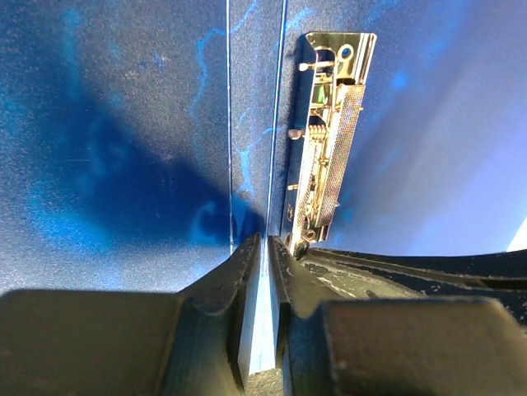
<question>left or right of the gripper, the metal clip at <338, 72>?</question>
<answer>right</answer>
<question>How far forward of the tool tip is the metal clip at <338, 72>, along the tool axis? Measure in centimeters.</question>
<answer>3.0 cm</answer>
